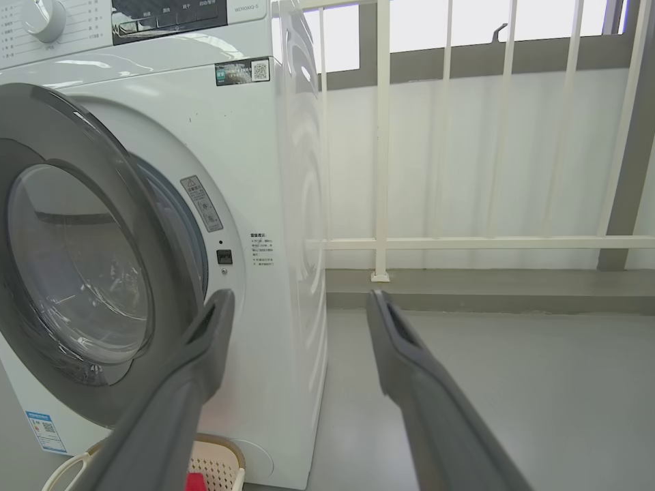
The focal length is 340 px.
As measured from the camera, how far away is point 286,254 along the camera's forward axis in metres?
0.449

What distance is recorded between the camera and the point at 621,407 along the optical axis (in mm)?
808

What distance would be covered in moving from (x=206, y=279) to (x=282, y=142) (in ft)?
0.754

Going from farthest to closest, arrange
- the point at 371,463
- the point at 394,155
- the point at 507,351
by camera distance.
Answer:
the point at 394,155
the point at 507,351
the point at 371,463

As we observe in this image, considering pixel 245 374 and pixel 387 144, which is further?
pixel 387 144

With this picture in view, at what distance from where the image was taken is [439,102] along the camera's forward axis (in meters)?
1.192

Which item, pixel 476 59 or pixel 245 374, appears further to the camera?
pixel 476 59

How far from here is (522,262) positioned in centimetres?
140.5

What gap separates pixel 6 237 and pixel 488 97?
4.470ft

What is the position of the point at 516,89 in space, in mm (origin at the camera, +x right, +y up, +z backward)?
(626, 521, -1169)

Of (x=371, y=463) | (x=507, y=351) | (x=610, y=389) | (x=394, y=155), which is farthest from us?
(x=394, y=155)

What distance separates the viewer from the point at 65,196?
1.517ft

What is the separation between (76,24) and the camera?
39.3 centimetres

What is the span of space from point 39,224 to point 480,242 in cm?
129.7

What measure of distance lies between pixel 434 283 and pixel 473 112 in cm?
63.4

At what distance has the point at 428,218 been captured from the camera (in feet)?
4.315

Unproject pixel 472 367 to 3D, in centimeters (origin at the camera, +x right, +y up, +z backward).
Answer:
(40.5, -34.3, -99.0)

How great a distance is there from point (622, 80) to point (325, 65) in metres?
0.970

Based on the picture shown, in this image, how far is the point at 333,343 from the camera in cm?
105.6

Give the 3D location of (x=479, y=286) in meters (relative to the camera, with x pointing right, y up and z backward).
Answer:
(0.576, -0.154, -1.348)

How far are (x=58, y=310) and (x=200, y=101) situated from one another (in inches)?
17.64

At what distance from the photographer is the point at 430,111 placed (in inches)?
47.30
